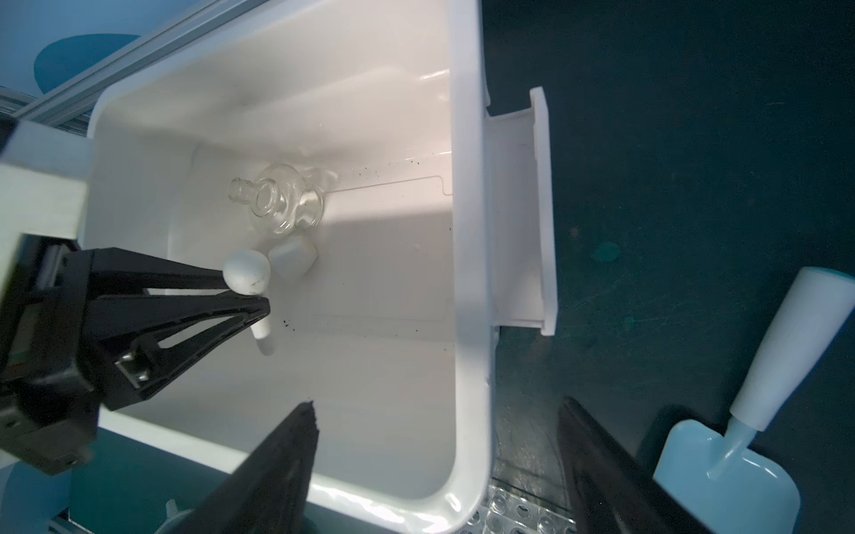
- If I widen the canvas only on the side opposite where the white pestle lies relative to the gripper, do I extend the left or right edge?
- Right
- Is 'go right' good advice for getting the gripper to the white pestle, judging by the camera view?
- No
